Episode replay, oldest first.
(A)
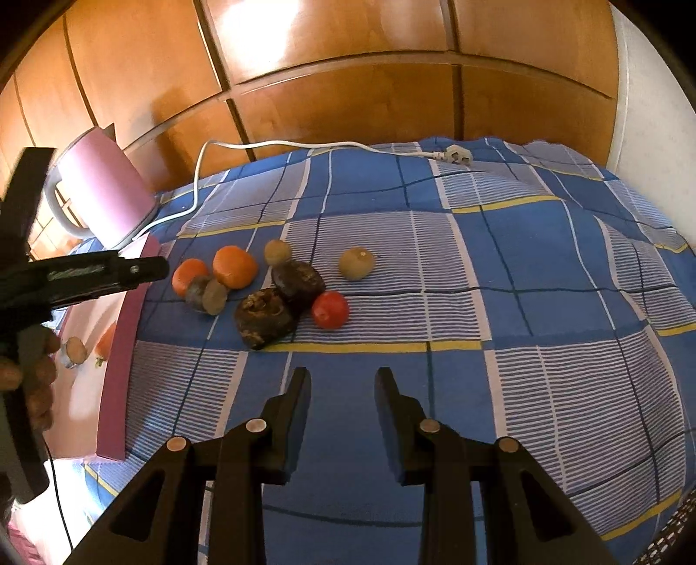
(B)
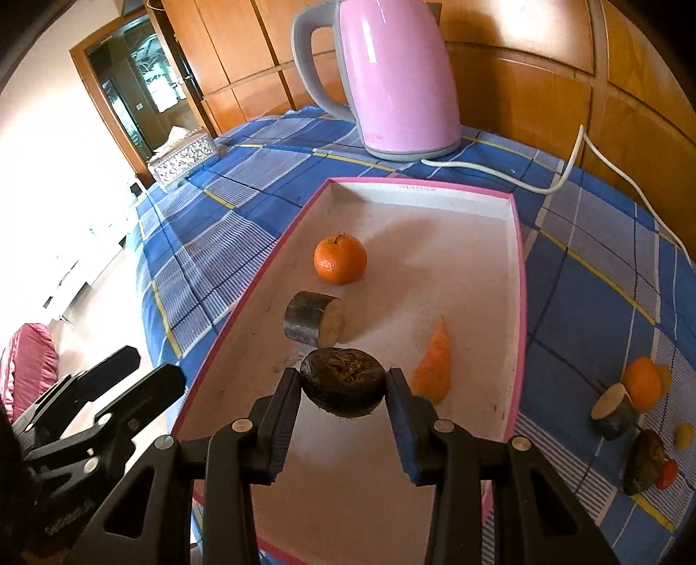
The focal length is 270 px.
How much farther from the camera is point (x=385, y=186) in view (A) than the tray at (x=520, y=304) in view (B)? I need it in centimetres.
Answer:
15.6
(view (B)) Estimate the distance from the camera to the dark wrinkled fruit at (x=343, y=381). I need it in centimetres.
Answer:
11.1
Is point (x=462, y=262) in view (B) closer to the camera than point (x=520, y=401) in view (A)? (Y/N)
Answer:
N.
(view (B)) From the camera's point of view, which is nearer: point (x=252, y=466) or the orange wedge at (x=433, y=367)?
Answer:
point (x=252, y=466)
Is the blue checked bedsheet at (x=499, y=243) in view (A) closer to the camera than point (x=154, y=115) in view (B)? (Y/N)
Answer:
Y.
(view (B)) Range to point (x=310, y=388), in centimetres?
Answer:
11.3
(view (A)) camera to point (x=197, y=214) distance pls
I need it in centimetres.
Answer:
35.1
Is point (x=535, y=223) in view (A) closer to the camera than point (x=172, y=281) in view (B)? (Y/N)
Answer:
Y.
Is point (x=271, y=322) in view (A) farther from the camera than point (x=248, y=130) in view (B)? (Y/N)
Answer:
N.
